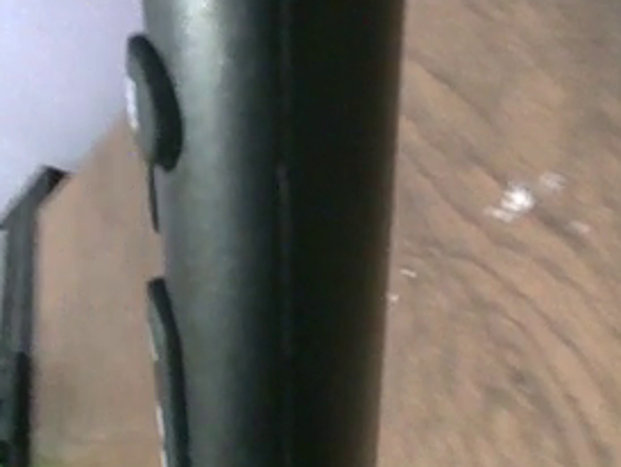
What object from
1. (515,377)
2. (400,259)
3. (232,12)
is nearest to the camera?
(232,12)

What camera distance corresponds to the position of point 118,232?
576mm

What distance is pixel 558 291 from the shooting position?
0.292 meters

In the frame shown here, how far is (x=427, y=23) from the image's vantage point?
1.383 ft

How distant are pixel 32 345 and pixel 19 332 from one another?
0.024m

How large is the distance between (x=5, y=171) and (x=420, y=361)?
0.540 m

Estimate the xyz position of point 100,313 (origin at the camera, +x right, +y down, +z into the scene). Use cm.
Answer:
(-12.9, 5.0, 54.1)

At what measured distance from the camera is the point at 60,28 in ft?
2.250

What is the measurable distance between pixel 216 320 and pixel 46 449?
1.637ft

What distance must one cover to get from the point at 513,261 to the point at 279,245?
27.1cm

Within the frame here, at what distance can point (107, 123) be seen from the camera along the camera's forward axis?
748 millimetres

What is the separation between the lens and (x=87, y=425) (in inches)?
19.28

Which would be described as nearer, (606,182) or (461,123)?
(606,182)

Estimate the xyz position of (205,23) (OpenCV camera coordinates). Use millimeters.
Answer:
(-6, -11, 48)

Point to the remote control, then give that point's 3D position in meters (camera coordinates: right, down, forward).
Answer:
(264, 184), at (-0.003, -0.003, 0.050)

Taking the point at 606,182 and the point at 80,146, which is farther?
the point at 80,146

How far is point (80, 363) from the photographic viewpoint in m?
0.529

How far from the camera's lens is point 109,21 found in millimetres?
691
